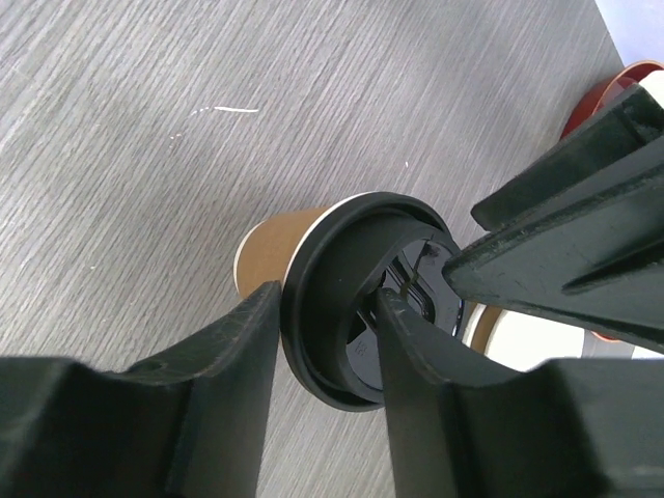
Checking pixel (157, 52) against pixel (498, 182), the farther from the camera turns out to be pixel (498, 182).
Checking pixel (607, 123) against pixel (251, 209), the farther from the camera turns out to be pixel (251, 209).
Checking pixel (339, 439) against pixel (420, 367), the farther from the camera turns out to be pixel (339, 439).
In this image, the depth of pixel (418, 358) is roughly 83 millimetres.
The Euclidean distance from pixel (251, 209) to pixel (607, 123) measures 170 millimetres.
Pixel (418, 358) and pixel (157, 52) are 191 millimetres apart.
